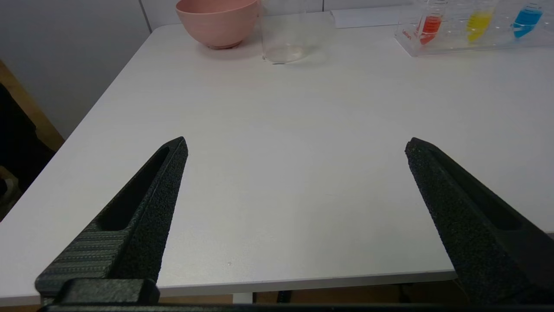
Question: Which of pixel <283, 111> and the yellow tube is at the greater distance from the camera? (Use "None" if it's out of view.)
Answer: The yellow tube.

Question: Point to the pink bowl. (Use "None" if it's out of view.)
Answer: <216, 21>

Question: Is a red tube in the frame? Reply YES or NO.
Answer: YES.

